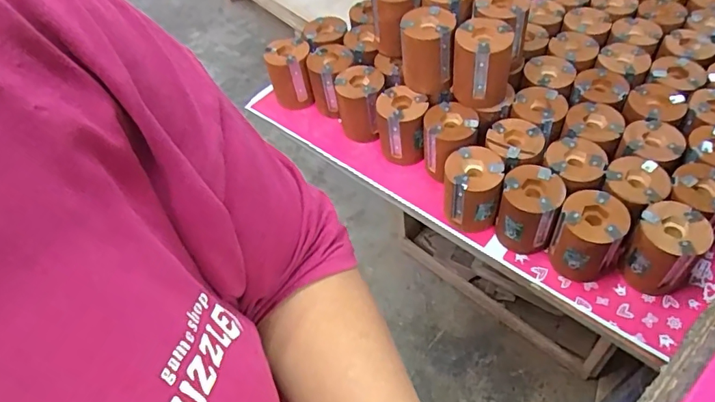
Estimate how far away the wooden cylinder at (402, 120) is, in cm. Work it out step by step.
Endpoints: (402, 85), (402, 165)
True size ≈ 12.5 cm
Apparent size = 165 - 85 = 80 px
Focal length ≈ 500 px
Depth = focal length * true size / apparent size = 500 * 12.5 / 80 = 78.1 cm
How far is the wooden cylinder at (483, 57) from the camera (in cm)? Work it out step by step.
Endpoints: (486, 17), (477, 109)
True size ≈ 13.2 cm
Apparent size = sqrt((486 - 477)^2 + (109 - 17)^2) = 92 px
Depth = focal length * true size / apparent size = 500 * 13.2 / 92 = 71.7 cm
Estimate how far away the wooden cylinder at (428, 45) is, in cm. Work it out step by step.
Endpoints: (428, 6), (428, 95)
True size ≈ 13.3 cm
Apparent size = 95 - 6 = 89 px
Depth = focal length * true size / apparent size = 500 * 13.3 / 89 = 74.7 cm
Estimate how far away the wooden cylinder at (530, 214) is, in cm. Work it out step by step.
Endpoints: (539, 165), (521, 254)
True size ≈ 12.2 cm
Apparent size = sqrt((539 - 521)^2 + (254 - 165)^2) = 91 px
Depth = focal length * true size / apparent size = 500 * 12.2 / 91 = 67.0 cm
